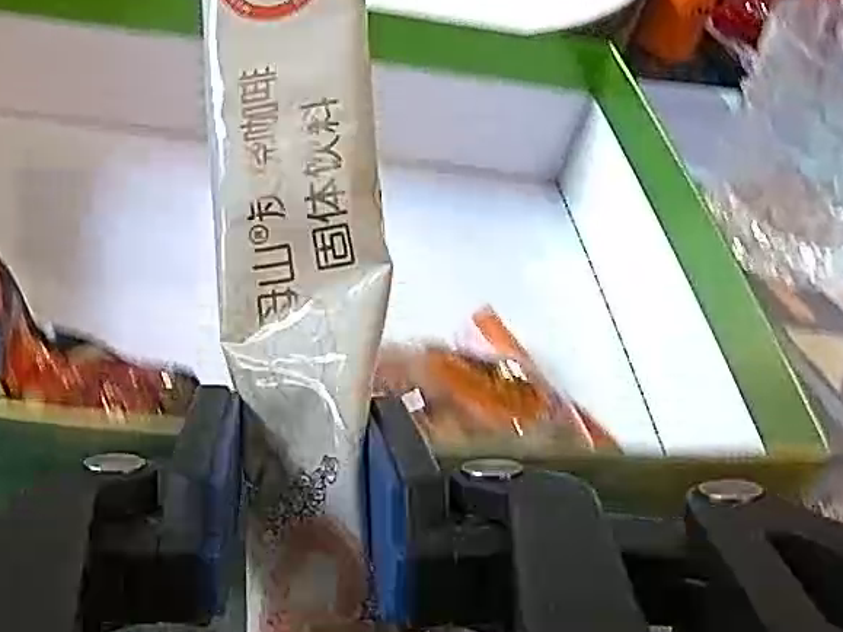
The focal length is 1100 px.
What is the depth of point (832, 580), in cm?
8.0
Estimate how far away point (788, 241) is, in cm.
40.6
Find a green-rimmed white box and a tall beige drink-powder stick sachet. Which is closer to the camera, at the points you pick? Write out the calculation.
Green-rimmed white box: at (18, 105), depth ≈ 39.8 cm
Tall beige drink-powder stick sachet: at (286, 34), depth ≈ 15.4 cm
Comparison: 15.4 < 39.8
Closer to the camera: tall beige drink-powder stick sachet
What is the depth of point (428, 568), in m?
0.096
